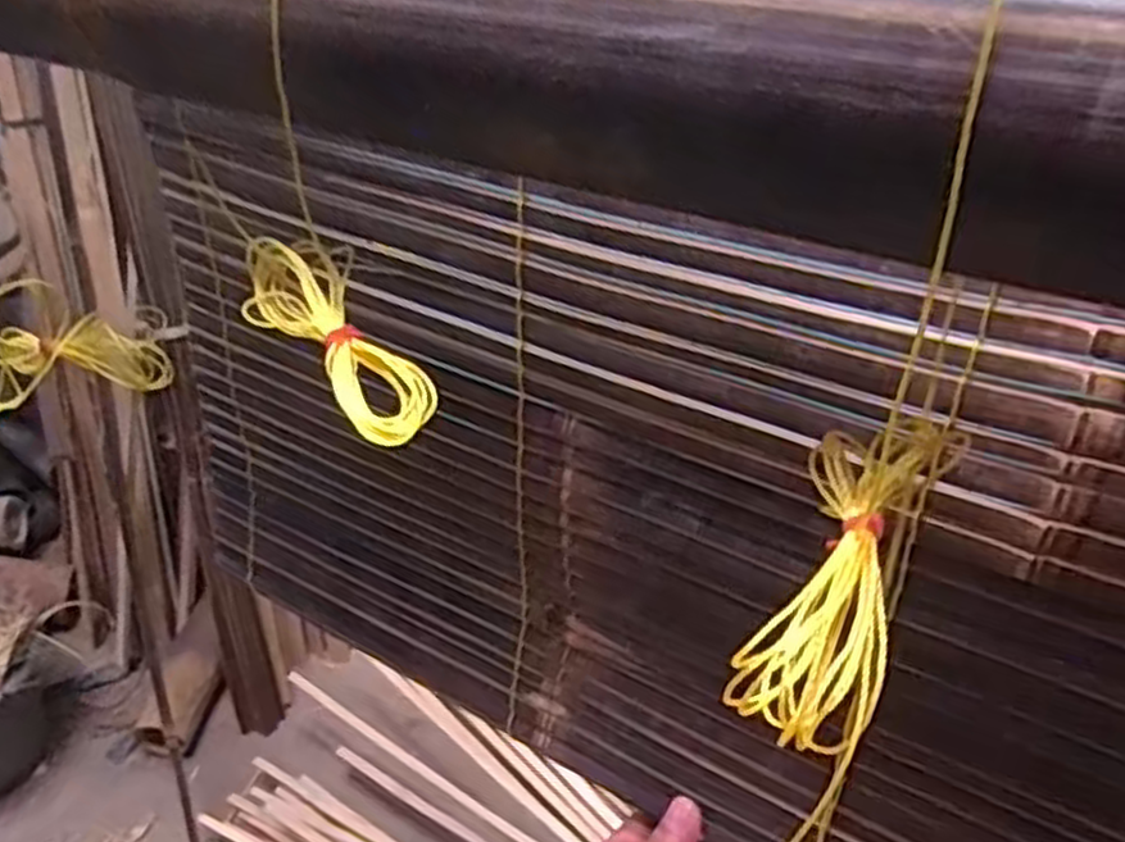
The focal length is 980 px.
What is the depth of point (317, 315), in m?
0.300
